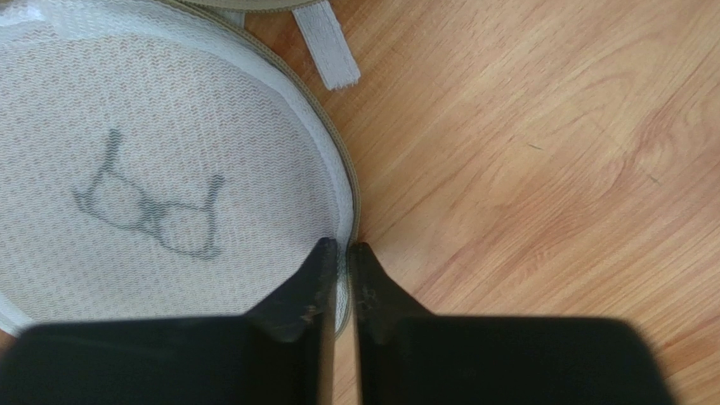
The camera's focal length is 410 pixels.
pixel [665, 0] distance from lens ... 4.4 inches
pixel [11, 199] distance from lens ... 5.7 inches
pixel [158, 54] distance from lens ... 4.8 inches
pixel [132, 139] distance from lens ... 5.3 inches
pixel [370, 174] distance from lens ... 5.5 inches
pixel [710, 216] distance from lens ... 5.4 inches
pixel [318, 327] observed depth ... 2.9 inches
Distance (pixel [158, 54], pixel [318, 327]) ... 3.9 inches
